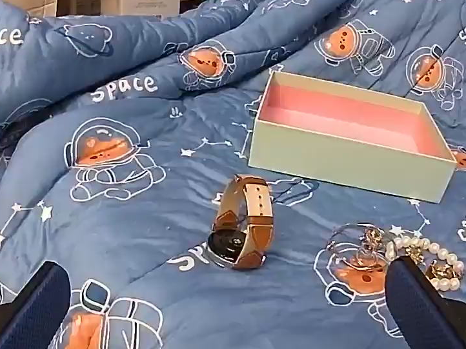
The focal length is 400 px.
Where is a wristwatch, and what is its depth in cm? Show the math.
Position in the image: (234, 228)
Endpoints: (231, 266), (259, 176)
Span in pixels = √((259 - 231)² + (266 - 176)²) = 94 px
Physical span ≈ 6.3 cm
Distance from the camera = focal length × physical span / span in pixels = 400 × 6.3 / 94 = 26.8 cm
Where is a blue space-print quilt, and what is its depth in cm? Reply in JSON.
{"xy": [87, 143], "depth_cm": 33.7}
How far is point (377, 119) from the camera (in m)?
0.475
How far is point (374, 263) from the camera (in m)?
0.274
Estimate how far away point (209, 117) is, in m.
0.437
